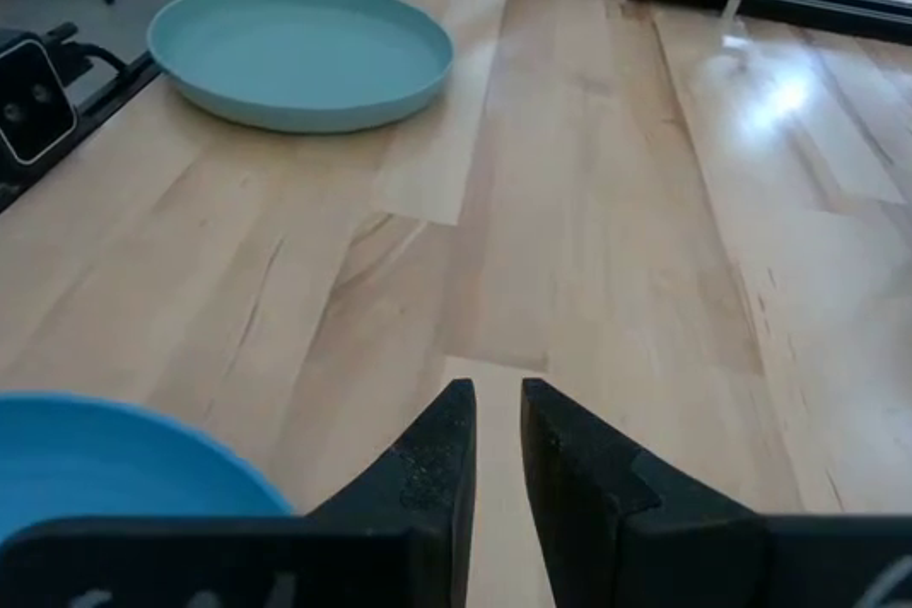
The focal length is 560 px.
In terms of the image's left and right, which way does the bright blue plate seen at (23, 460) go to reach the pale teal plate seen at (296, 62)? -> right
To place the pale teal plate seen at (296, 62) at the bright blue plate seen at (23, 460), would a person move it down or up in the picture? -> down
Which is it for the bright blue plate seen at (23, 460) to reach the pale teal plate seen at (296, 62): farther from the camera, or closer to it? -> farther
